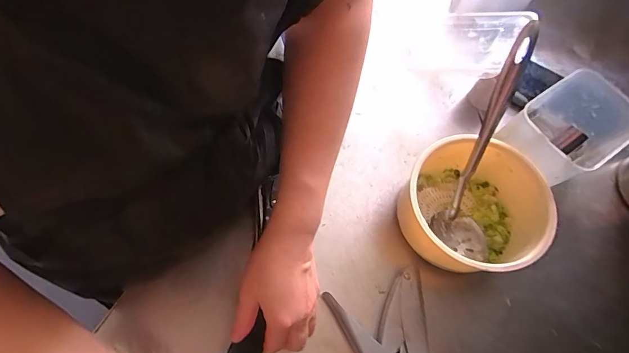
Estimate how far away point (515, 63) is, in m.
0.357
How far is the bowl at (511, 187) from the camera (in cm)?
39.4
